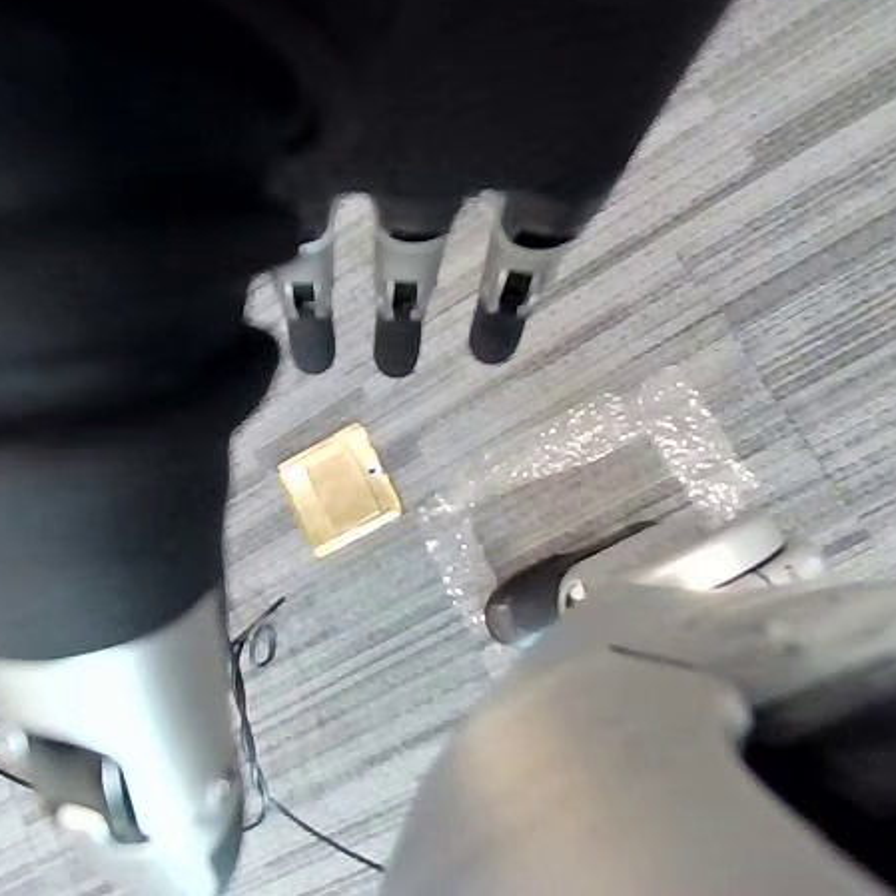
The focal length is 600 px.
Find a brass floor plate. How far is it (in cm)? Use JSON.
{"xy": [340, 491], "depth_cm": 65.4}
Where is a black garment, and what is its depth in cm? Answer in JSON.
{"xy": [42, 148], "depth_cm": 4.1}
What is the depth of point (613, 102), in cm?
6.2
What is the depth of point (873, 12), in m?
0.606
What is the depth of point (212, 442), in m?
0.064
